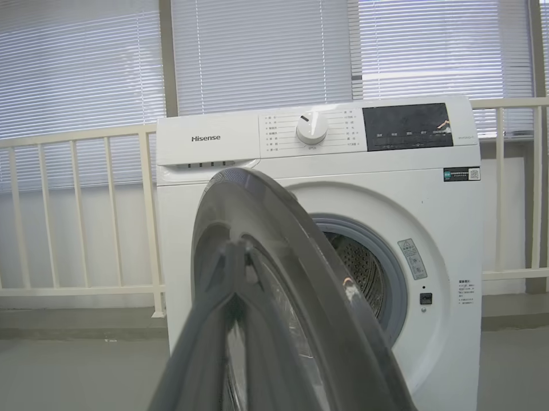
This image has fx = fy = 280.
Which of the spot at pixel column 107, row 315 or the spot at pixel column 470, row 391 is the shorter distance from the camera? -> spot at pixel column 470, row 391
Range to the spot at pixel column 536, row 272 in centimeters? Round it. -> 135
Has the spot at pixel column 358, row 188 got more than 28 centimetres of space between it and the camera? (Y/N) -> Y
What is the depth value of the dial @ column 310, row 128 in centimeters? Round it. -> 49
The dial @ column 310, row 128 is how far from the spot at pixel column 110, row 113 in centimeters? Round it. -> 117
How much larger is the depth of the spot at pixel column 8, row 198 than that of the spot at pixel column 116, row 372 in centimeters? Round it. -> 24
